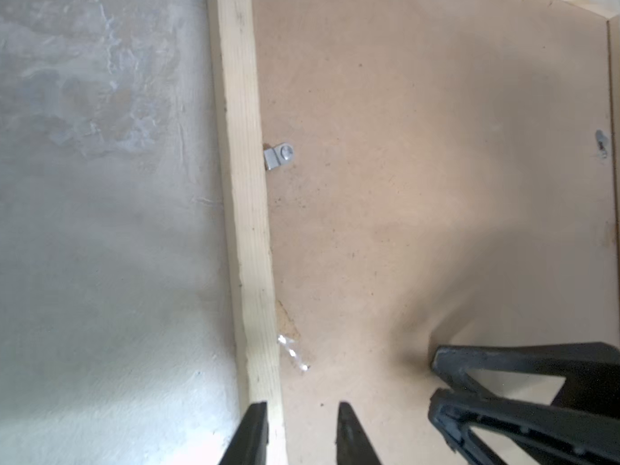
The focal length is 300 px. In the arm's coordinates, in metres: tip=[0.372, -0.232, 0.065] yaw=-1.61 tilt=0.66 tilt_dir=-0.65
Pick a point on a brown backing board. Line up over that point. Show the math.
Brown backing board: pixel (422, 150)
Spot straight below the gripper: (261, 380)
Error right in the picture ≈ 0.095 m
Error up in the picture ≈ 0.107 m
Picture right, in the arm's axes = (cos(yaw), sin(yaw)) = (cos(-1.61), sin(-1.61)) = (-0.039, -0.999)
Picture up, in the arm's axes = (-sin(yaw), cos(yaw)) = (0.999, -0.039)
Move = error right × picture right + error up × picture up = 0.095 × (-0.039, -0.999) + 0.107 × (0.999, -0.039) = (0.103, -0.099) m
New position = tip + move = (0.372, -0.232) + (0.103, -0.099) = (0.475, -0.331) m
Length of the move = √(0.103² + (-0.099)²) = 0.143 m
Lined up already (within 0.02 m)? 0.143 ≥ 0.02, so no
